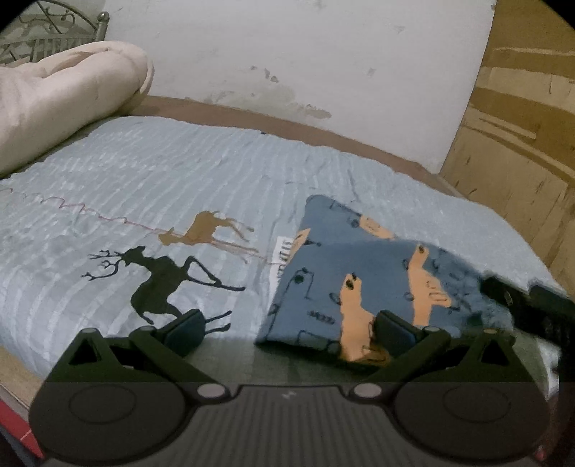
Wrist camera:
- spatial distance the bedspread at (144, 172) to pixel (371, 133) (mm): 1307
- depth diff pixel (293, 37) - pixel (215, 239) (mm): 820
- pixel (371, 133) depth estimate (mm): 1318
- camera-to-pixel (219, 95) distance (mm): 1234
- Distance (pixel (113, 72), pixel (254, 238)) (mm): 634
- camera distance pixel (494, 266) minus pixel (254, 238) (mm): 134
